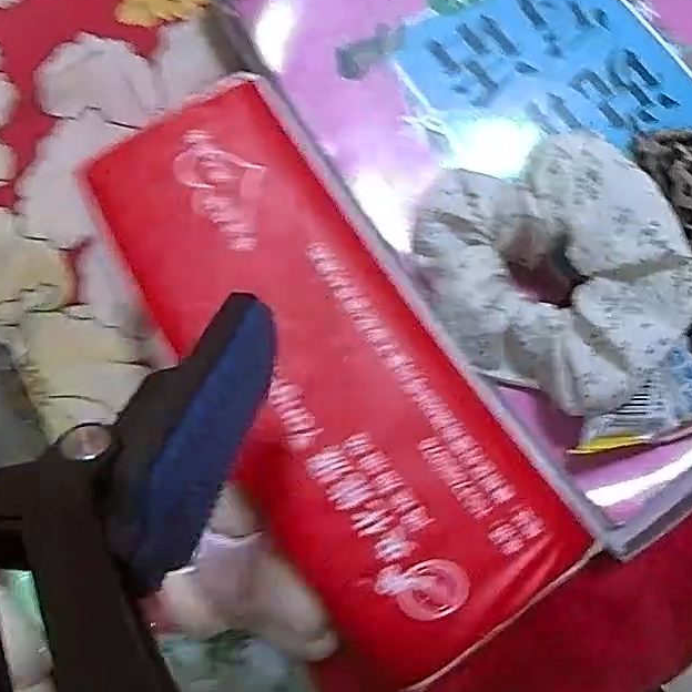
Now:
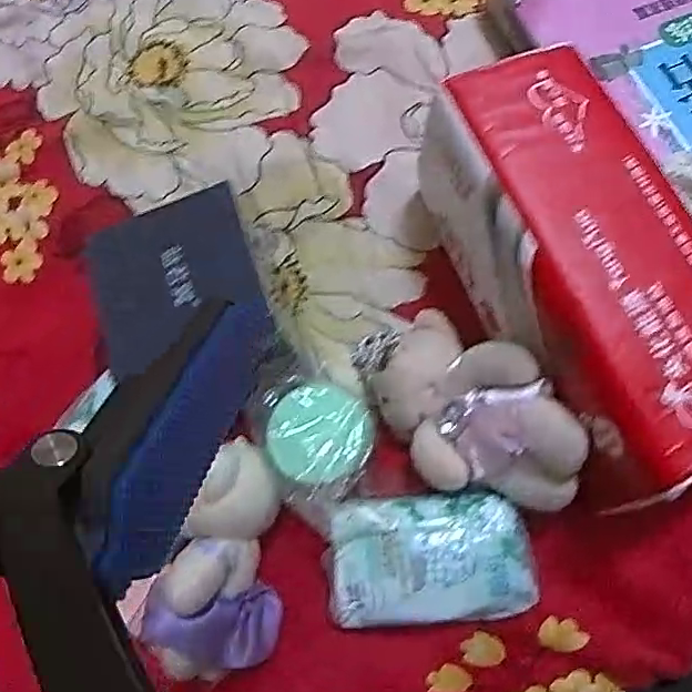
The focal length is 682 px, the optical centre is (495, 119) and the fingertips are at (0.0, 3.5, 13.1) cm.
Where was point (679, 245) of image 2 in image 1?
[393, 369]
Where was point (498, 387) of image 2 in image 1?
[223, 532]
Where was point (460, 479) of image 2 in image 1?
[212, 626]
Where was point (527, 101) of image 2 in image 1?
[178, 181]
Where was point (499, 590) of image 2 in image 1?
out of view
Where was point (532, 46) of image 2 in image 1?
[244, 57]
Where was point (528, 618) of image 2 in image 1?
out of view
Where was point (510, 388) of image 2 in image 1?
[233, 536]
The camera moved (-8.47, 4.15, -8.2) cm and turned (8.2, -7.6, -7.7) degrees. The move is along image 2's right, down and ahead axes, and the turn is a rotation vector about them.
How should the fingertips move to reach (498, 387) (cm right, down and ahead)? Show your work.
Match in image 1: (223, 532)
Lens distortion: too large to triangulate
Estimated depth ≈ 24.8 cm
Right of the camera ≈ 0.1 cm
Down from the camera ≈ 10.3 cm
Offset = (right, down, depth) - fingertips = (0.1, 10.3, 24.8) - (0.0, 3.5, 13.1) = (0.1, 6.8, 11.7) cm
Between the fingers? no
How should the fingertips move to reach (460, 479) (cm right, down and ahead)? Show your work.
Match in image 1: (212, 626)
Lens distortion: too large to triangulate
Estimated depth ≈ 23.5 cm
Right of the camera ≈ -1.3 cm
Down from the camera ≈ 13.8 cm
Offset = (right, down, depth) - fingertips = (-1.3, 13.8, 23.5) - (0.0, 3.5, 13.1) = (-1.3, 10.3, 10.4) cm
Between the fingers? no
